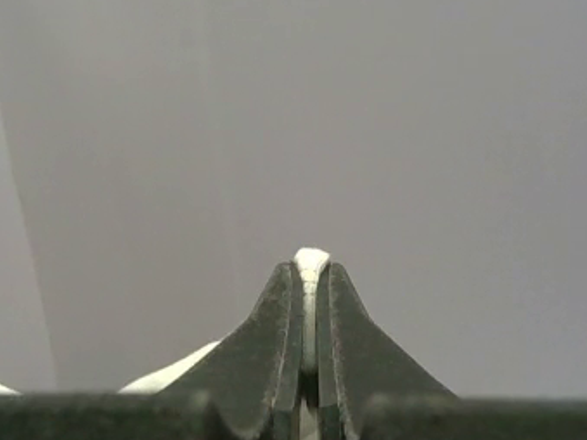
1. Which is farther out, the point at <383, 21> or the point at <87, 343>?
point at <87, 343>
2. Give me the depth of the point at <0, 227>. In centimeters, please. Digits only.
107.8
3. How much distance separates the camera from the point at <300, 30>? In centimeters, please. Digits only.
79.8
